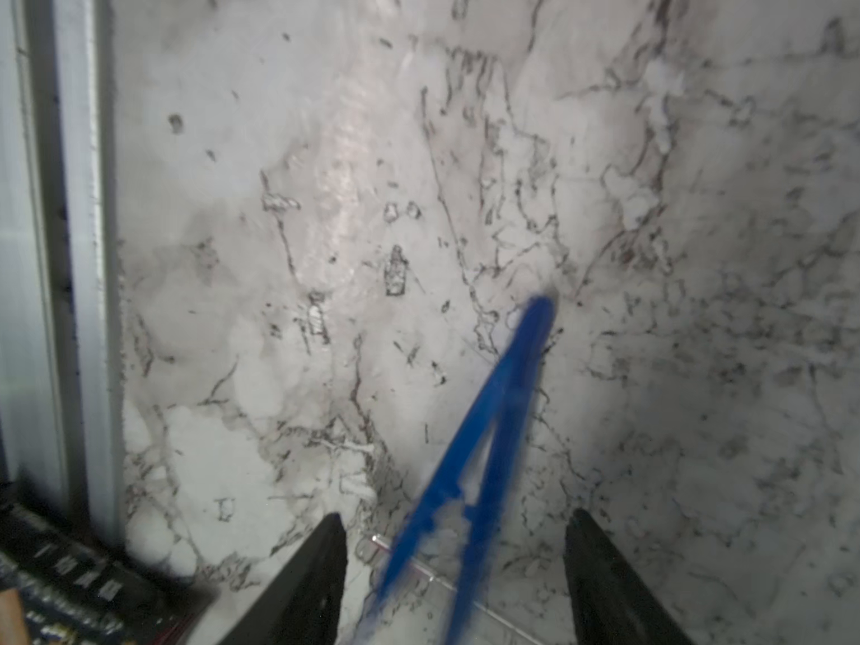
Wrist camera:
### Which way must you shift to be aligned with the dark blue tweezers near (509, 395): left or right? Reply in plain English.
Relative to my fingers, the dark blue tweezers near (509, 395) is on my right.

### In the image, to point at the dark blue tweezers near (509, 395), up or down for the end effector? Reply in plain English.
Aiming the end effector at the dark blue tweezers near (509, 395) requires, in the camera image, a move up.

